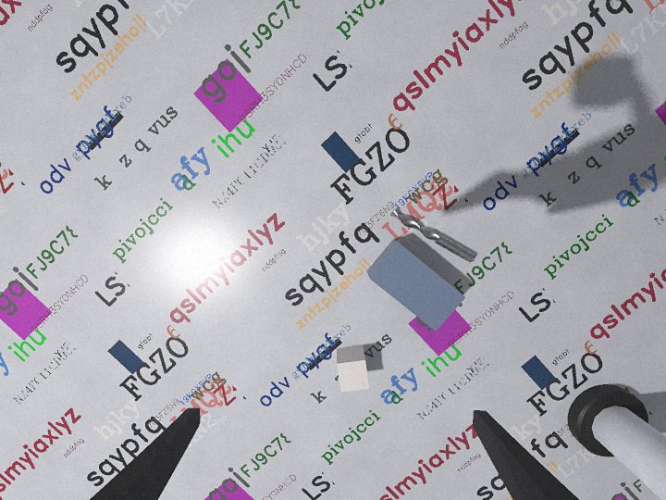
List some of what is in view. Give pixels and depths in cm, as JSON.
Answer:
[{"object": "block", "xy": [414, 285], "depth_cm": 38.1}]

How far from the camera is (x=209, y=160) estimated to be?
40.5 centimetres

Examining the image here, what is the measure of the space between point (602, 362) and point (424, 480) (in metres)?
0.279

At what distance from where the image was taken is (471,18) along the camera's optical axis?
15.00 inches

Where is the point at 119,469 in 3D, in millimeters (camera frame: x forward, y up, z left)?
(464, -298, 289)

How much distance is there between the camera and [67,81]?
39.3 centimetres

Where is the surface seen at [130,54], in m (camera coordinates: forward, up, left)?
(0.388, 0.222, 0.229)

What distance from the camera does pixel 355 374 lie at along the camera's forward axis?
1.308 ft

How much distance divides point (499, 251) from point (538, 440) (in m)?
0.263

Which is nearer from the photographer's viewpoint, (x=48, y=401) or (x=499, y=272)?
(x=499, y=272)

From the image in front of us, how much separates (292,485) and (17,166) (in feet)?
1.745

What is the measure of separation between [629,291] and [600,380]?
120mm

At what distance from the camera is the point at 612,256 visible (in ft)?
1.371

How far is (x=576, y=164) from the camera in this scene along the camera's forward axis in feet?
1.321

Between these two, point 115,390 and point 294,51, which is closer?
point 294,51

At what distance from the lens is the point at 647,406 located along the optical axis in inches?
17.56

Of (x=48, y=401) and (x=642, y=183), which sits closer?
(x=642, y=183)

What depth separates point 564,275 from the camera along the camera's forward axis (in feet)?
1.384
